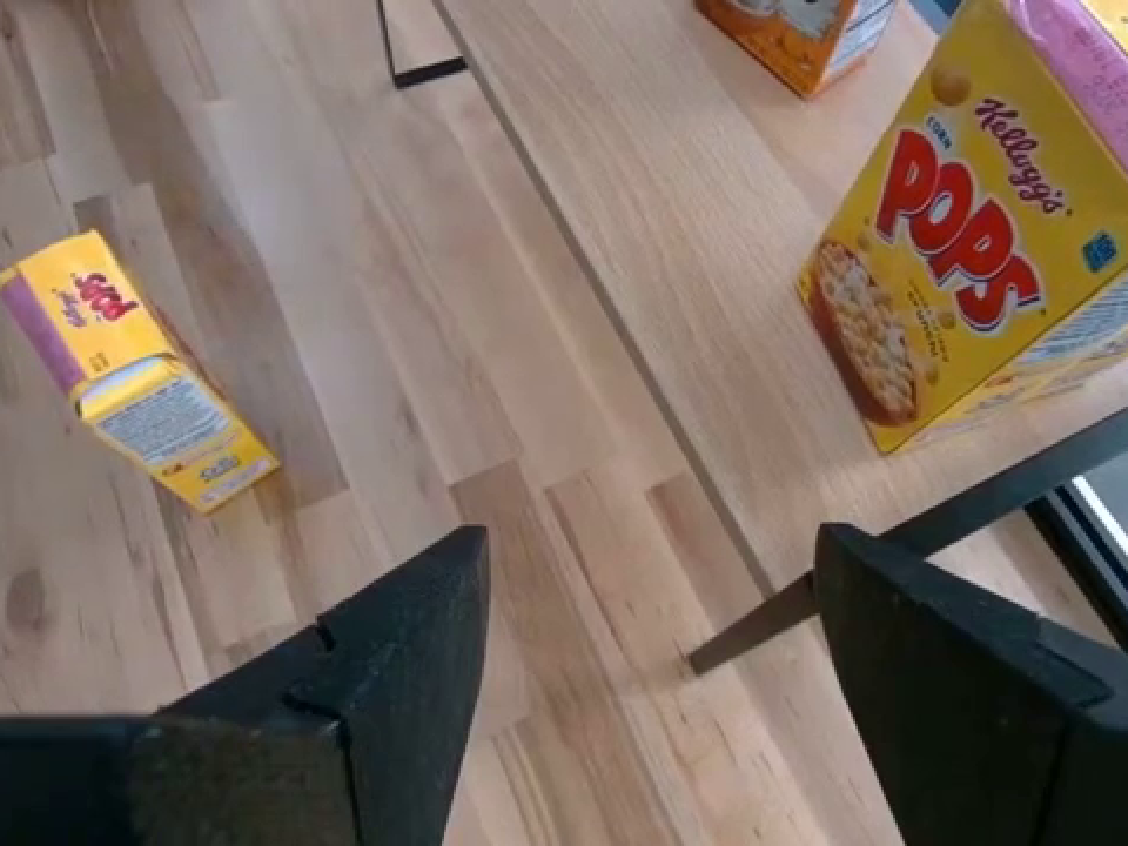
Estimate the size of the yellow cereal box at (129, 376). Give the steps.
Real size ~ 13.6 cm
Endpoints: (33, 254), (226, 499)
Size in pixels = sqrt((226 - 33)**2 + (499 - 254)**2) = 312 px
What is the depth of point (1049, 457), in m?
0.220
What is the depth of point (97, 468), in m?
0.380
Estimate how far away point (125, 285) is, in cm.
28.3
